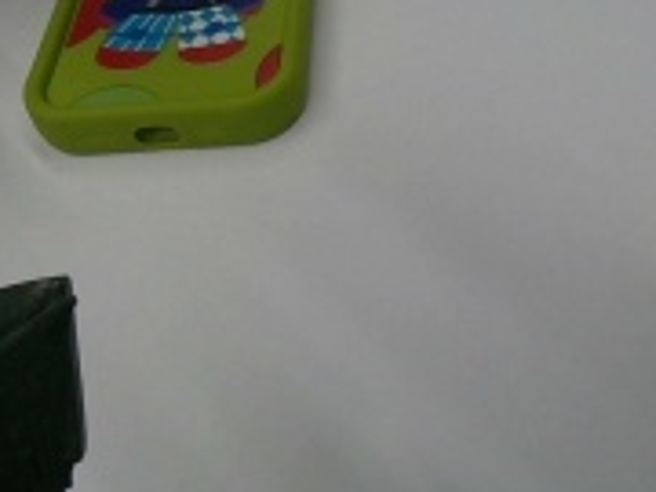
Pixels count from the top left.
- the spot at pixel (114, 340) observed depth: 18.4 cm
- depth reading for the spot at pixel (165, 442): 16.8 cm
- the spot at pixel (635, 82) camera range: 20.1 cm
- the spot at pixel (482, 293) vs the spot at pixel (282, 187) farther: The spot at pixel (282, 187)
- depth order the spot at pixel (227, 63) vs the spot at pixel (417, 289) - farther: The spot at pixel (227, 63)
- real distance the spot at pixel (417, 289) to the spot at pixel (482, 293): 1.5 cm
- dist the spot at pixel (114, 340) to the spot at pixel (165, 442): 2.9 cm
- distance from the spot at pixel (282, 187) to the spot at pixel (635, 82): 9.6 cm
